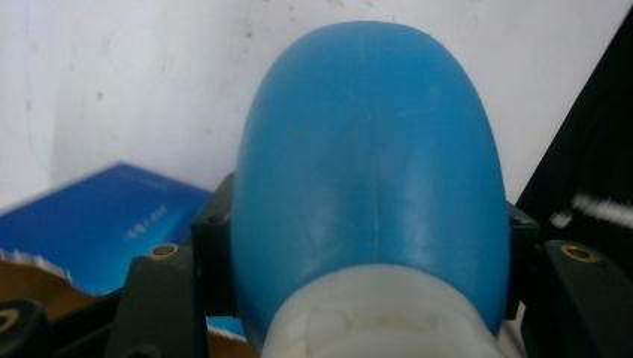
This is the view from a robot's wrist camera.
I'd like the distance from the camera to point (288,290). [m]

Depth: 0.063 metres.

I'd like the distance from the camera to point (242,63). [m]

Depth: 0.283 metres.

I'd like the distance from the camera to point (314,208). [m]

Depth: 0.065 metres.

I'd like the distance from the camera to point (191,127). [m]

Depth: 0.302 metres.

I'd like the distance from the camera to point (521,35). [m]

Depth: 0.273 metres.

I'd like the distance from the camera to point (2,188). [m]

Depth: 0.325 metres.

